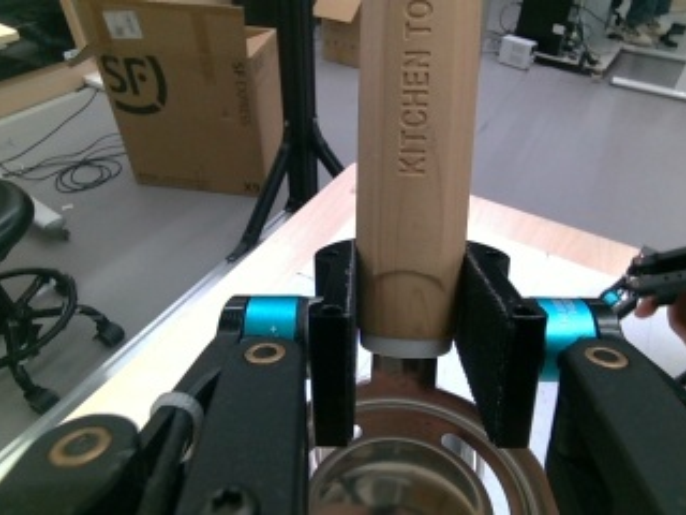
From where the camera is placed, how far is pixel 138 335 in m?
1.253

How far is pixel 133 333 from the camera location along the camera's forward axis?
1263 millimetres

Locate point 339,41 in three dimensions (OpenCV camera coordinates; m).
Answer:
(-0.016, -1.275, 2.749)

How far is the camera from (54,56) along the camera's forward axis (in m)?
2.364

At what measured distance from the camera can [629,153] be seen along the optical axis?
2.026 meters

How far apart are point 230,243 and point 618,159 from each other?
168.1 centimetres

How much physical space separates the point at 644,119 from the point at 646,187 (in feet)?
2.291

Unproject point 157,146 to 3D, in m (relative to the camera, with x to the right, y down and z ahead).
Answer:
(-0.639, -0.382, 1.634)

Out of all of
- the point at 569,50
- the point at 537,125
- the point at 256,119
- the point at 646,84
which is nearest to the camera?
the point at 256,119

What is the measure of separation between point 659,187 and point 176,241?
186.3cm

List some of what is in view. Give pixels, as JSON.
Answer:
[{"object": "wooden-handled utensil", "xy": [414, 162]}]

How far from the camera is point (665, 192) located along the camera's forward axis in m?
1.801

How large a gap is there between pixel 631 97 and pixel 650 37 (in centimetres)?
79.3

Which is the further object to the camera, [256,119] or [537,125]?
[537,125]

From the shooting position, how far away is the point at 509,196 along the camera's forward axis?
1.752 m

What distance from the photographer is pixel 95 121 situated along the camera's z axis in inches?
83.98

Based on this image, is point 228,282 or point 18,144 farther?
point 18,144

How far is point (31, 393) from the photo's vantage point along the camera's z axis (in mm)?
1089
